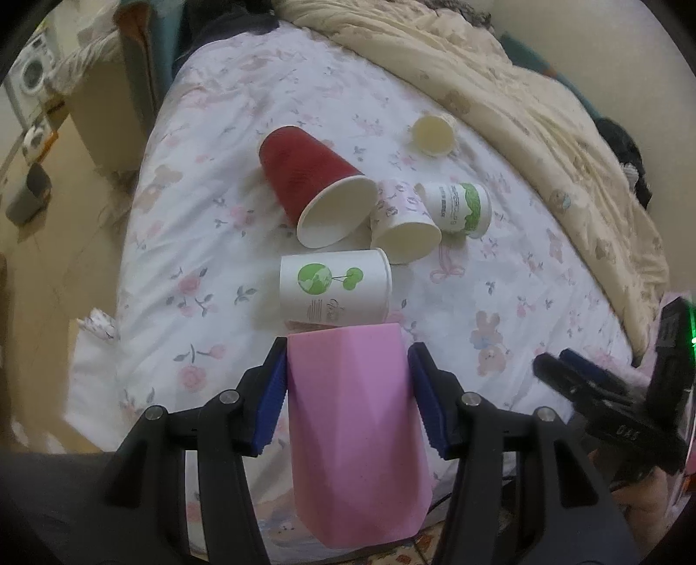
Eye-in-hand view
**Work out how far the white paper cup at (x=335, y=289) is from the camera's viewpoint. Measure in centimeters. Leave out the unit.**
19.3

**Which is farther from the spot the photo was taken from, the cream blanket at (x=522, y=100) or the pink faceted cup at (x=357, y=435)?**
cream blanket

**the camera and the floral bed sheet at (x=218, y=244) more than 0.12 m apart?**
yes

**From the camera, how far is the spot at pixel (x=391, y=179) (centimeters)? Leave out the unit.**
26.5

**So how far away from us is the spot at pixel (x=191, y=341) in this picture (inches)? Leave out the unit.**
7.3

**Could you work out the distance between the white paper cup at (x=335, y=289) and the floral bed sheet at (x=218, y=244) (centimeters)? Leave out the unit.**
12.9

